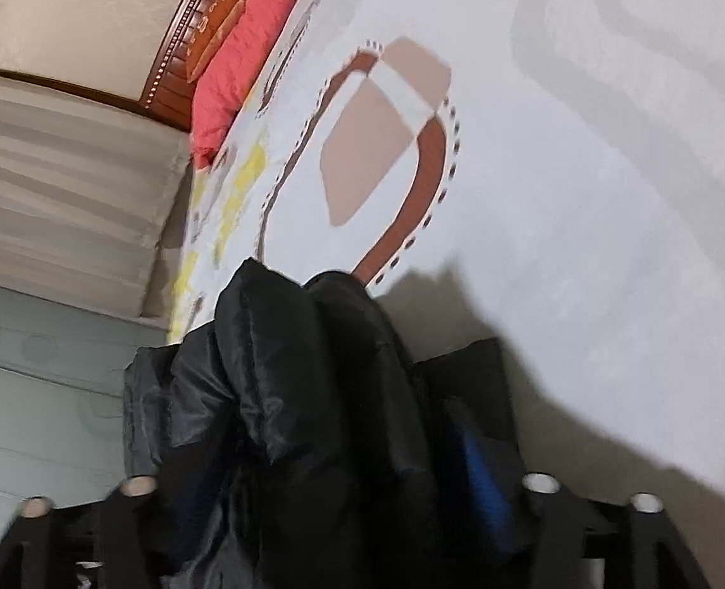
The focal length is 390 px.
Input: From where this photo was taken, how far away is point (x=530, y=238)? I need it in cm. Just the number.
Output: 12.0
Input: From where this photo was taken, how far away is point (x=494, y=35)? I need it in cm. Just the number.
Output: 15.7
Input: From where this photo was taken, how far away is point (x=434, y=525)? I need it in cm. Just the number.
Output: 8.6
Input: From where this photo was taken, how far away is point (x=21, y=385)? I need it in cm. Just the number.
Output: 157.1
